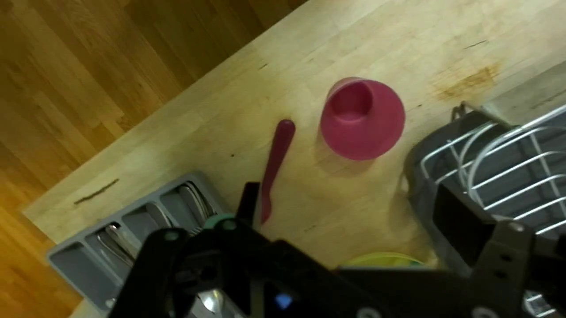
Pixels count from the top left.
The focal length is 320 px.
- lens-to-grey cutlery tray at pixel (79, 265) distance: 438 mm.
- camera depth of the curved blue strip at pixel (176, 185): Not in this picture.
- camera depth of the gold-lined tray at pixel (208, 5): Not in view.
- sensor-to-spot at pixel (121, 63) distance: 1267 mm.
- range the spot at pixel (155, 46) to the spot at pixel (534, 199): 1252 mm.
